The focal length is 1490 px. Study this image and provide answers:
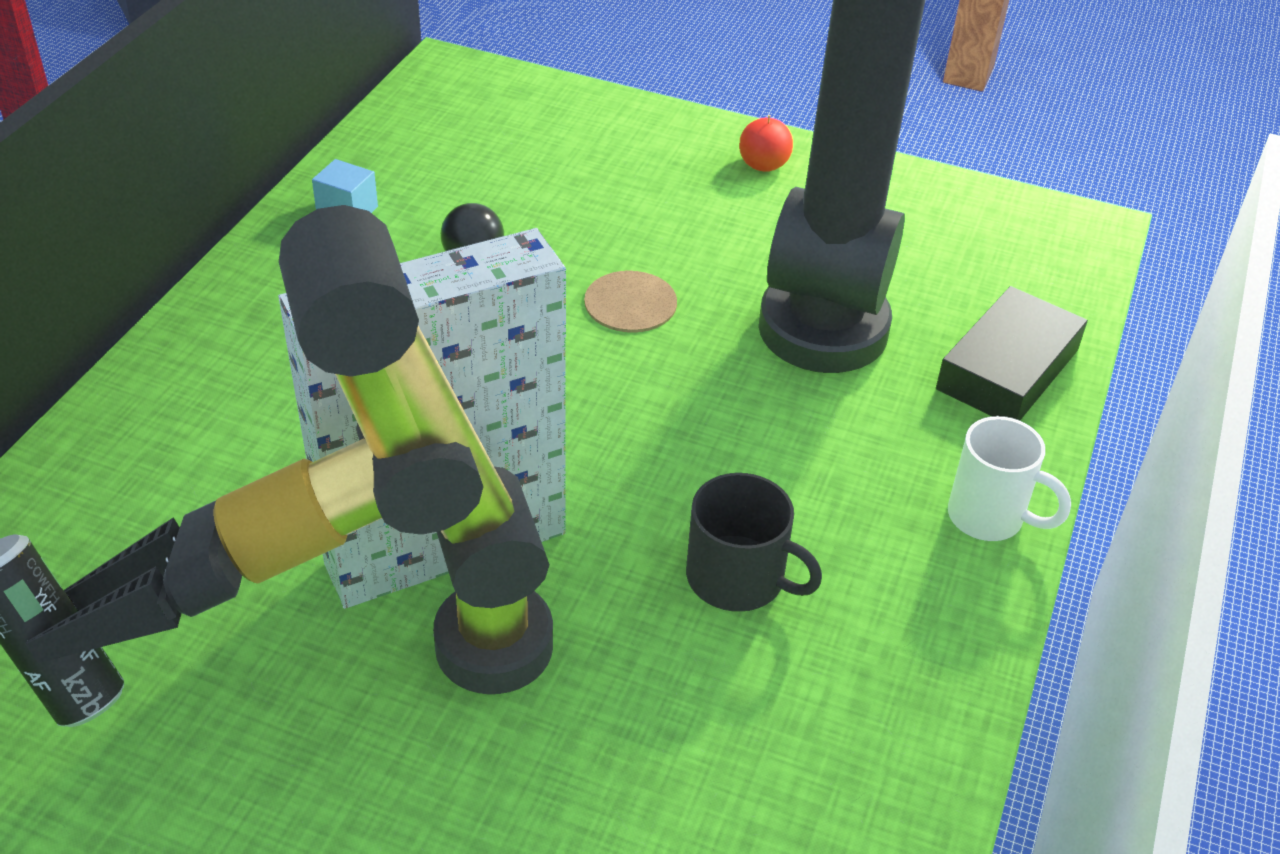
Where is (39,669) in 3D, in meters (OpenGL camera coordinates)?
(-0.411, -0.166, -1.016)

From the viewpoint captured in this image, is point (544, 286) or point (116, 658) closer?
point (544, 286)

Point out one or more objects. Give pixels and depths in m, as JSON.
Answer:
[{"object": "block", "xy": [345, 187], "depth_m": 1.579}, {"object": "box", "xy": [1011, 355], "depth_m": 1.432}]

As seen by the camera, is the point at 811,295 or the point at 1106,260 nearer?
the point at 811,295

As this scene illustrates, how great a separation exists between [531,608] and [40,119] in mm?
603

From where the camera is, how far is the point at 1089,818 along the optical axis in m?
1.348

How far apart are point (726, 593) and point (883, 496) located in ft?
0.668

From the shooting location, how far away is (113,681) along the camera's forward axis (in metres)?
1.047

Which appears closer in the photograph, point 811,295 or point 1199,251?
point 811,295

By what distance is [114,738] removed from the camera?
3.726 feet

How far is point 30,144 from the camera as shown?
1.283 metres

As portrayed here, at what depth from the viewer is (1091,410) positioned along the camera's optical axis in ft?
4.727

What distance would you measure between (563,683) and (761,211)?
2.215 ft

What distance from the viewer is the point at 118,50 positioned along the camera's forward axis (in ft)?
4.458

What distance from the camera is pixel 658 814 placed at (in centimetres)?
110.6

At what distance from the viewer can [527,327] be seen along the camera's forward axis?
111.7 centimetres

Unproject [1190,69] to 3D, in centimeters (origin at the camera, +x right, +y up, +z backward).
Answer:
(116.6, 75.7, -314.9)

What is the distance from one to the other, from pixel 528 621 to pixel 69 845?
372mm
